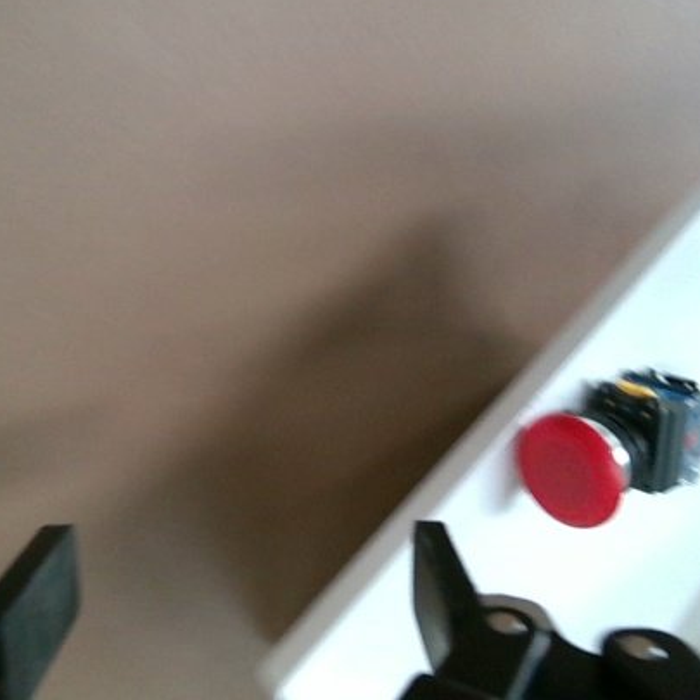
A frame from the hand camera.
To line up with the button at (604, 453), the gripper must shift right.
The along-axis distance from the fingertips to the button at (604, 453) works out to 0.09 meters.
